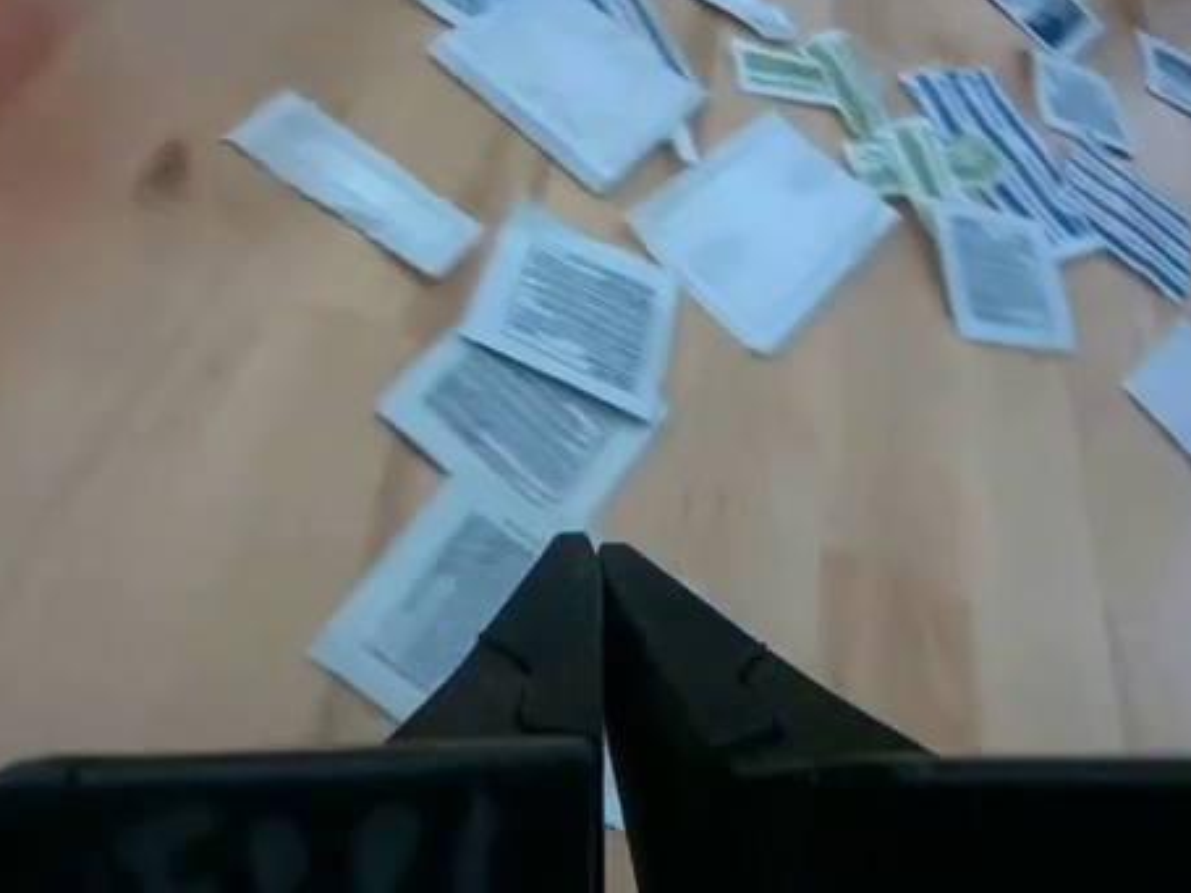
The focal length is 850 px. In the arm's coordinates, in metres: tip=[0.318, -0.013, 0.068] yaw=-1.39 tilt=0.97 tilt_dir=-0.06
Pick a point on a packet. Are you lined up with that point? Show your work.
Packet: at (443, 580)
Spot straight below the gripper: (474, 698)
Error right in the image ≈ -0.007 m
Error up in the image ≈ 0.022 m
Image right, in the arm's axes = (cos(yaw), sin(yaw)) = (cos(-1.39), sin(-1.39)) = (0.180, -0.984)
Image up, in the arm's axes = (-sin(yaw), cos(yaw)) = (0.984, 0.180)
Move = error right × image right + error up × image up = -0.007 × (0.180, -0.984) + 0.022 × (0.984, 0.180) = (0.020, 0.011) m
New position = tip + move = (0.318, -0.013) + (0.020, 0.011) = (0.338, -0.002) m
Length of the move = √(0.020² + 0.011²) = 0.023 m
Lined up (within 0.02 m)? 0.023 ≥ 0.02, so no
